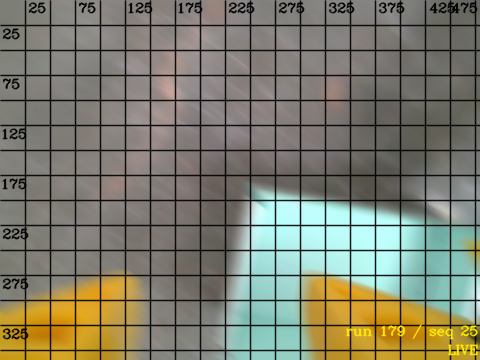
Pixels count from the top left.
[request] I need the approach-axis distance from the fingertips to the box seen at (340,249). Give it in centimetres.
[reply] It's 14.3 cm.
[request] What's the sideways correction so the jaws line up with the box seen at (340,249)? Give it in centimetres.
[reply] It comes to 8.9 cm right.
